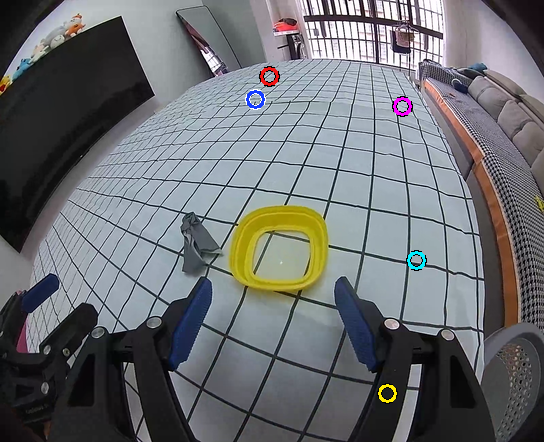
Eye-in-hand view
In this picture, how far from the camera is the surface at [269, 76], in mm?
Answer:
520
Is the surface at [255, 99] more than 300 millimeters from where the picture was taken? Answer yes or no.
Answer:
yes
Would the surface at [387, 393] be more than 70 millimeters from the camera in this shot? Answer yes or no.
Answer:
no
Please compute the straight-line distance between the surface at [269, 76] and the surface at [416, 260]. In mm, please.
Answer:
646
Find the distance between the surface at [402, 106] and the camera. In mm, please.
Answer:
287
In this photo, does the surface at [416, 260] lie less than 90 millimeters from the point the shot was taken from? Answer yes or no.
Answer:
no
